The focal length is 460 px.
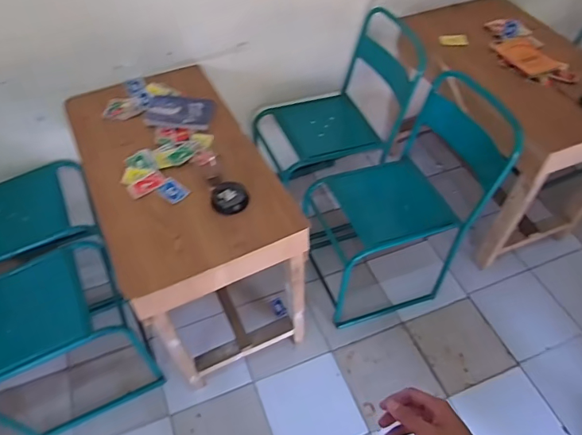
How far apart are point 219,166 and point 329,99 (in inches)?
32.31

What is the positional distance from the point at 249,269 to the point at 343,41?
1079mm

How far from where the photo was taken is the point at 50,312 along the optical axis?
1.31m

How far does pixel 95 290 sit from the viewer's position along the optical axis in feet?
4.45

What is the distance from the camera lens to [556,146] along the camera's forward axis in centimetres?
139.8

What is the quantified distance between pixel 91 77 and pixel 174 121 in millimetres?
443

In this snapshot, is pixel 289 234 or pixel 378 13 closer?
pixel 289 234

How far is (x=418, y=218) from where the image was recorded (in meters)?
1.57

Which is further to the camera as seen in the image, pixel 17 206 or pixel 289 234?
pixel 17 206

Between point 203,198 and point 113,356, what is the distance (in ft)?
2.77

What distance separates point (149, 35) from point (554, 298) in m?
1.80

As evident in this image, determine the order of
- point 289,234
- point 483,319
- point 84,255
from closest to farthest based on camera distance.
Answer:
point 289,234 → point 84,255 → point 483,319

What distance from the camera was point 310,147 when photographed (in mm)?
1641

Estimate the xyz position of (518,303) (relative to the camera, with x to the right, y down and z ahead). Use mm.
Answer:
(872, 330, 1744)

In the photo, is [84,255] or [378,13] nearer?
[84,255]

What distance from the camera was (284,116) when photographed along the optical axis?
68.14 inches

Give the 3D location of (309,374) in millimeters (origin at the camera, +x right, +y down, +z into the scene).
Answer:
(65, 549, 1591)

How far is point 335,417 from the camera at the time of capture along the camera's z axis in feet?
4.93

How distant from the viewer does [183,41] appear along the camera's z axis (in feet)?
5.64

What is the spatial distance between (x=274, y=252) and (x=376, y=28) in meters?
0.97

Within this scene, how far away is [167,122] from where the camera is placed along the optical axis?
1369 millimetres

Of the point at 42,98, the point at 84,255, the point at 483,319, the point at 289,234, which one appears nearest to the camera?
the point at 289,234

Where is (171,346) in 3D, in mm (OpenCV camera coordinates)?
(-323, 349, 1229)
